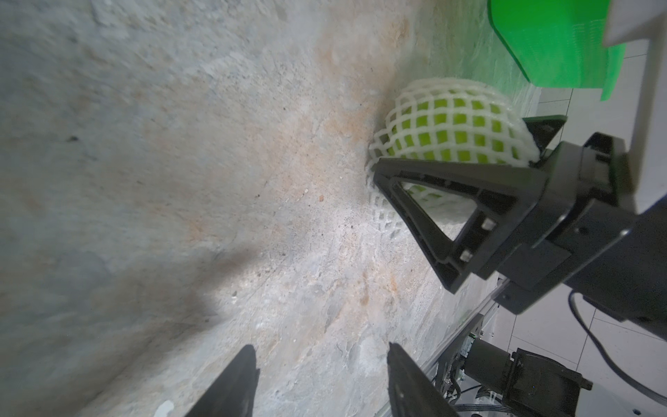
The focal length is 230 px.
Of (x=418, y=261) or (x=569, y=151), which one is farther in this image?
(x=418, y=261)

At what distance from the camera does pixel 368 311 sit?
0.191m

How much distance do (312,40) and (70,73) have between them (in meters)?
0.086

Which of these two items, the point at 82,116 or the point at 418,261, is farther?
the point at 418,261

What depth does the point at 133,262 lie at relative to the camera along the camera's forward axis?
0.259ft

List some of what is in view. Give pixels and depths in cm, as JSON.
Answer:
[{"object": "netted custard apple", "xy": [451, 126], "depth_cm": 13.1}]

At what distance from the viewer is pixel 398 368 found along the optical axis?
8.0 cm

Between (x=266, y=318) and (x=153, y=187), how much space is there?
3.03 inches

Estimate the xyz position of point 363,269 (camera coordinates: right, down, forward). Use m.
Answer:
(0.029, 0.036, 0.174)

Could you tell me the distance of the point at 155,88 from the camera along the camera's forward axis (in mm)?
74

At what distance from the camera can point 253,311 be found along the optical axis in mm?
115

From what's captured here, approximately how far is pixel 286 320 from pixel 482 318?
18.80 inches

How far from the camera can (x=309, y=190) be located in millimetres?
123

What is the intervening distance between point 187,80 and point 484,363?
49.6 cm

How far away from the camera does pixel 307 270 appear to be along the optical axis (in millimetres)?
134

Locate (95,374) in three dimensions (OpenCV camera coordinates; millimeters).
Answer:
(-76, 48, 77)

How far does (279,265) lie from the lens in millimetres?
119

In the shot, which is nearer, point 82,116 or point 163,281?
point 82,116
